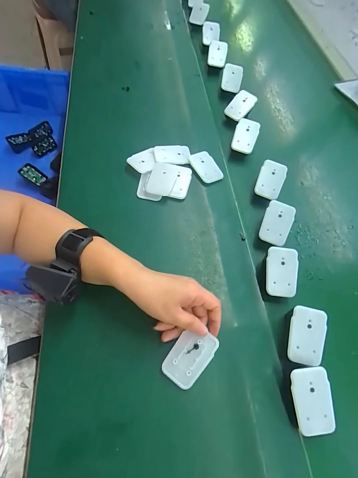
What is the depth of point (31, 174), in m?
0.667
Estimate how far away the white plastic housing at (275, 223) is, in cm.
39.0
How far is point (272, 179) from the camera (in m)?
0.426
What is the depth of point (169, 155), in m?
0.441
